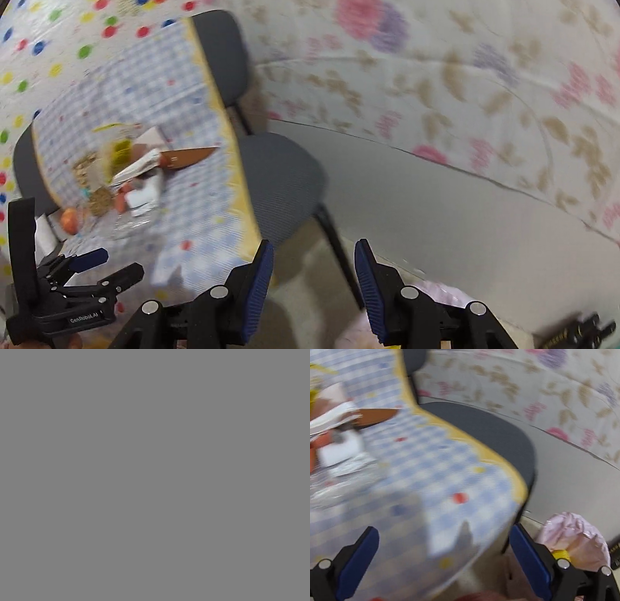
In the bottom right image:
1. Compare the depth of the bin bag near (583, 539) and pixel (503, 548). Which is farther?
Pixel (503, 548).
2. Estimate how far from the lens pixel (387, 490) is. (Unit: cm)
About 20.0 cm.
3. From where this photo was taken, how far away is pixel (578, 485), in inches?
About 21.0 in.
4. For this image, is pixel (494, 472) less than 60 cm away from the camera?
Yes.
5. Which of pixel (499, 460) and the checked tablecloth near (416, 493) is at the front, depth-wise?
The checked tablecloth near (416, 493).
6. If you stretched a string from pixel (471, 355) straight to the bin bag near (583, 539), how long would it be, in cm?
About 64.7 cm.
